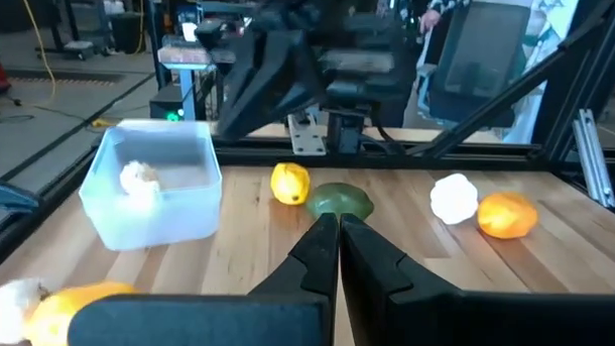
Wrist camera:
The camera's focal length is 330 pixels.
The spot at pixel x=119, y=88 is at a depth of 146 inches.
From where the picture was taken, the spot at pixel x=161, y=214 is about 12 inches away.
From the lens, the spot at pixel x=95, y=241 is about 13 inches away.
